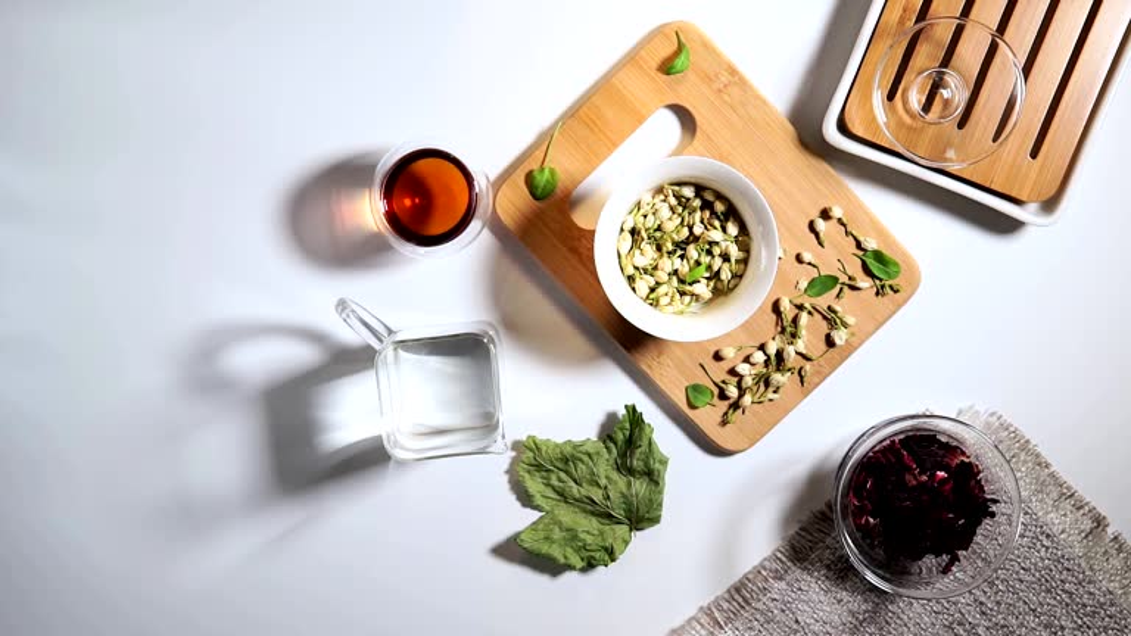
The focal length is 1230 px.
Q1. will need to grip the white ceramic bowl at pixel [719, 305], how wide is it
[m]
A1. ~0.112 m

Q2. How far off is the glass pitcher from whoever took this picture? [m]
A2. ~0.773 m

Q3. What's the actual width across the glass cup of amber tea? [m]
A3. ~0.076 m

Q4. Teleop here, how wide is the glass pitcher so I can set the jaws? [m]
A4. ~0.098 m

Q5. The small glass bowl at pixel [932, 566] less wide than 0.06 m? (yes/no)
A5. no

